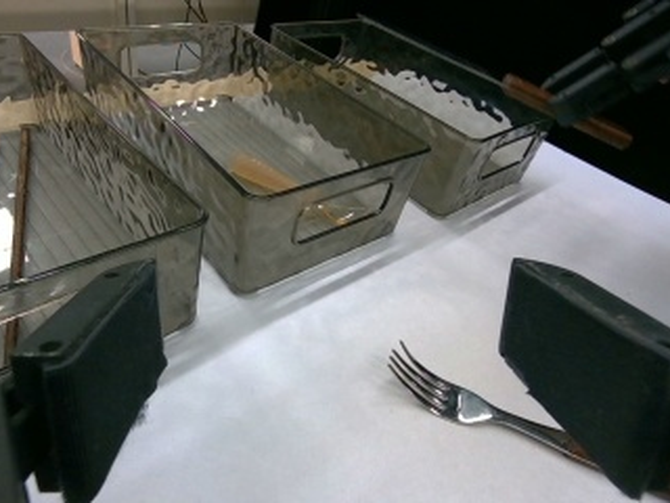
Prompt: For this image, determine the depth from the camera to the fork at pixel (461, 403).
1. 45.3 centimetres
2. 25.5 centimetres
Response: 2

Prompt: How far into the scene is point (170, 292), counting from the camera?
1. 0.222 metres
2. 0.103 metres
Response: 1

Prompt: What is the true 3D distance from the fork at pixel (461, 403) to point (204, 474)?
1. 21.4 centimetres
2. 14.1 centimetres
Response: 2

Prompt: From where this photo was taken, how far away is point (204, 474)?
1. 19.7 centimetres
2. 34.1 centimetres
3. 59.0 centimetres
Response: 1

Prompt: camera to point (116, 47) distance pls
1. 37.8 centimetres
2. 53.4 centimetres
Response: 1

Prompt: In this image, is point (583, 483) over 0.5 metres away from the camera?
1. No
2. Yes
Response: 1

